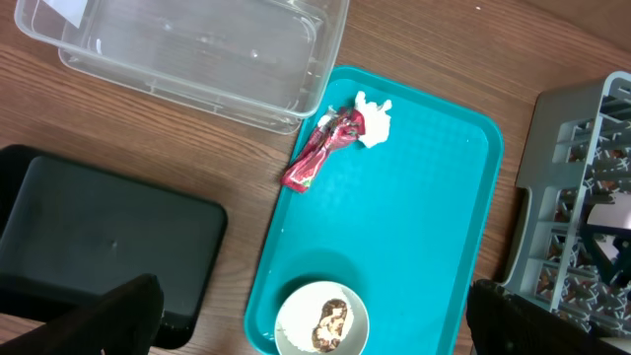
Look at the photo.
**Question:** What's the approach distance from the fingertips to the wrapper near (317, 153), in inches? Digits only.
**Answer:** 12.6

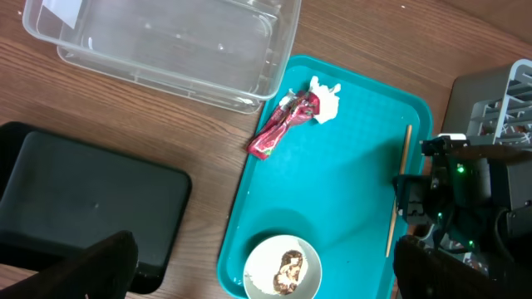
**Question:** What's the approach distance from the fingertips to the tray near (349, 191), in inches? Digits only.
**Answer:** 12.8

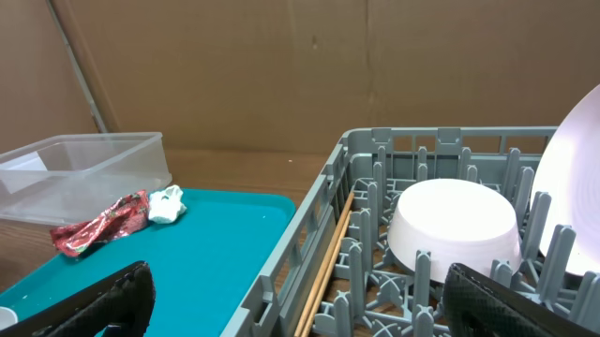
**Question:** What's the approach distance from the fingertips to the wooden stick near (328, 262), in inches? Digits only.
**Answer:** 7.0

